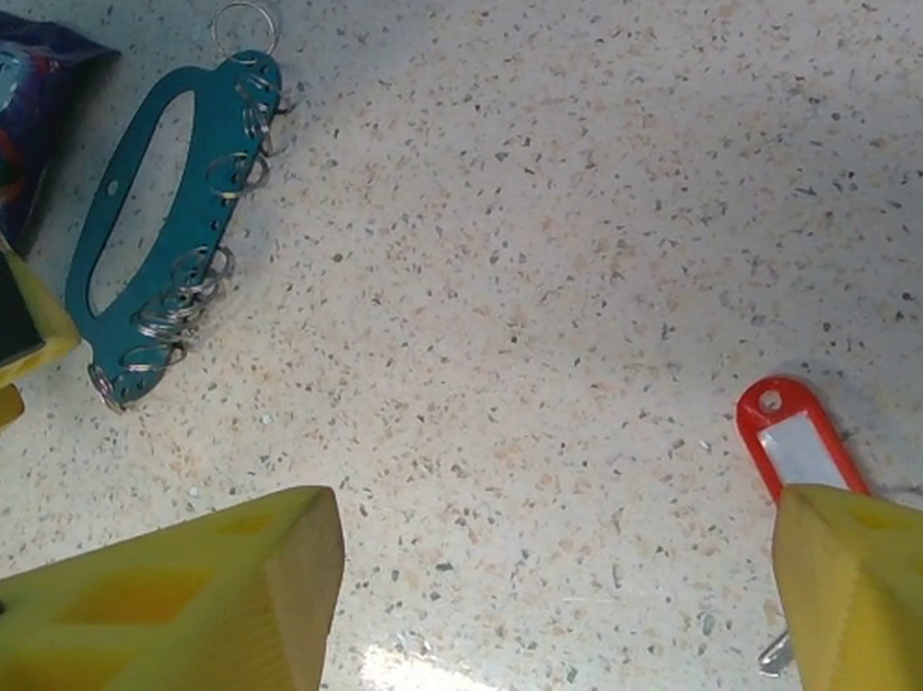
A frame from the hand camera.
What planar nudge makes the fingers point straight at the purple snack packet at pixel (13, 65)? Report lengths in centimetres.
Answer:
23.7 centimeters to the left and 0.7 centimeters up
How far does the hand need to go straight ahead to be even with the purple snack packet at pixel (13, 65)? Report lengths in centimetres.
Answer:
around 25.1 centimeters
